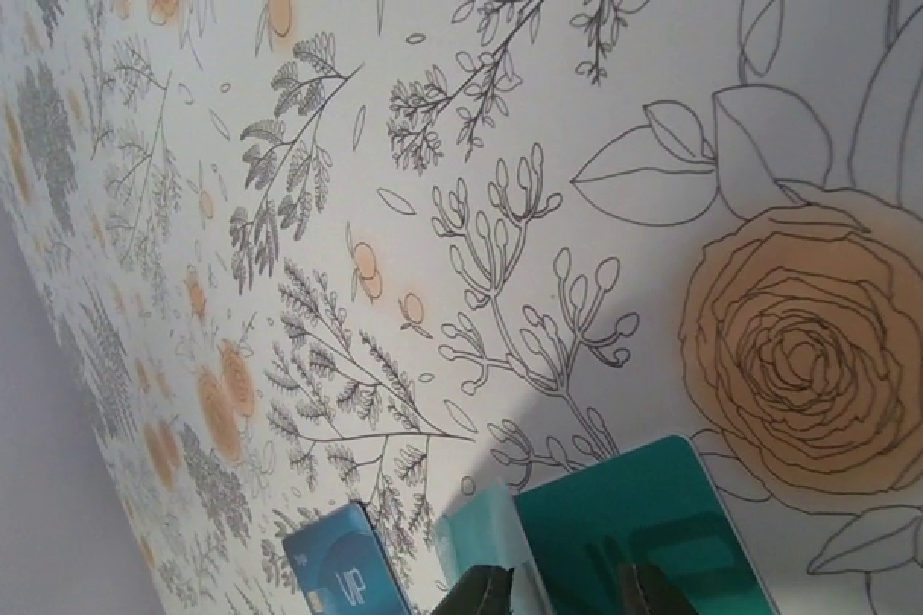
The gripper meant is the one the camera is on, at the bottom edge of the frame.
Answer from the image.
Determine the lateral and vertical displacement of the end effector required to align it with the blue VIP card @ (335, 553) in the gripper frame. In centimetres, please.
7.9 left / 7.6 down
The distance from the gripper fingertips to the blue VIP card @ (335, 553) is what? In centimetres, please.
14.5
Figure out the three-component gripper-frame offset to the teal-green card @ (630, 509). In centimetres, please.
1.0 right / 0.1 up / 2.1 forward
